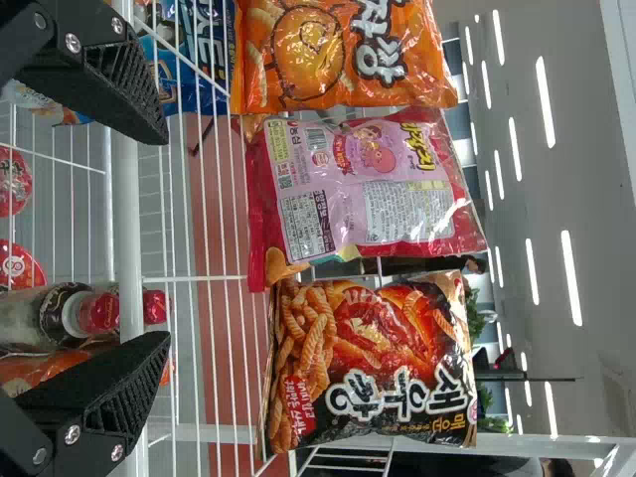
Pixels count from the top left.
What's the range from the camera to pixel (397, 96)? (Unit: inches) I'd say 15.5 in.
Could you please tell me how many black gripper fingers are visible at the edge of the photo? Two
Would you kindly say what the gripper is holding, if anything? It isn't holding anything.
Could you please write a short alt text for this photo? A sideways view of colorful snack bags with Korean lettering on a white wire rack, with black gripper fingers at the edge.
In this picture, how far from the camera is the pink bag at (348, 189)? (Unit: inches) 13.6 in, roughly.
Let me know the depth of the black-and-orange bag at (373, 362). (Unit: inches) Maybe 13.7 in.
